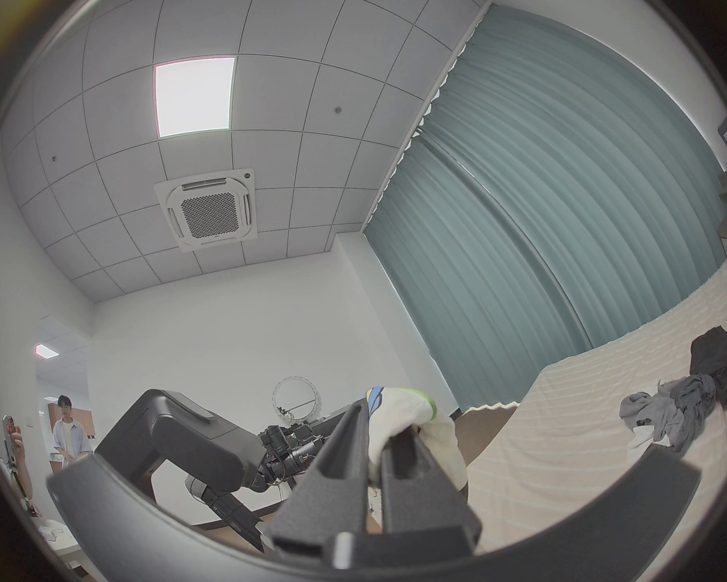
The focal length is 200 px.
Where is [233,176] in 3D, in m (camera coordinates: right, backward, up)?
(-1.191, -1.526, 1.047)

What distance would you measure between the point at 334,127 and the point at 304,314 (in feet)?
6.939

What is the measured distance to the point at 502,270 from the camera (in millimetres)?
1498

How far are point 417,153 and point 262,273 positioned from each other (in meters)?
2.459

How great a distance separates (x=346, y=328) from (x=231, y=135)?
238.3 centimetres

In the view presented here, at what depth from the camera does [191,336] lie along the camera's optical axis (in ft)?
6.328

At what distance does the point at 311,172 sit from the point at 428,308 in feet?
6.522

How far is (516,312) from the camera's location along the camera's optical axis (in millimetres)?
1444

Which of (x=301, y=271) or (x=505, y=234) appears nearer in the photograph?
(x=505, y=234)

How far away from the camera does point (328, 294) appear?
2802mm

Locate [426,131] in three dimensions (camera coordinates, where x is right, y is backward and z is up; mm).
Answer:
(655, -1745, 1671)

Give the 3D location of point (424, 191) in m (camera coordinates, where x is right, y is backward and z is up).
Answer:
(0.649, -2.008, 1.072)

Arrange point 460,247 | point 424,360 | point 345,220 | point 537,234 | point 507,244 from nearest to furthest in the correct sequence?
point 537,234 → point 507,244 → point 460,247 → point 424,360 → point 345,220

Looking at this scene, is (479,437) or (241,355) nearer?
(479,437)

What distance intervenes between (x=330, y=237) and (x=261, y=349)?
1.828 meters

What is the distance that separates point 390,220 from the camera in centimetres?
258.4

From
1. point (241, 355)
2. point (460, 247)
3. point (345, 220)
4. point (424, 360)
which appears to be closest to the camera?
point (460, 247)

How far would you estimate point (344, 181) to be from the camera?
219.6 cm

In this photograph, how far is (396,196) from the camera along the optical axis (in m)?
2.390

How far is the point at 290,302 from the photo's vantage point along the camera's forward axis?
257.8 cm

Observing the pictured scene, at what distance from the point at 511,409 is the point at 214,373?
10.306ft

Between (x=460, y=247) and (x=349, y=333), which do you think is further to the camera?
(x=349, y=333)

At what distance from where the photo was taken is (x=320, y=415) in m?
1.997
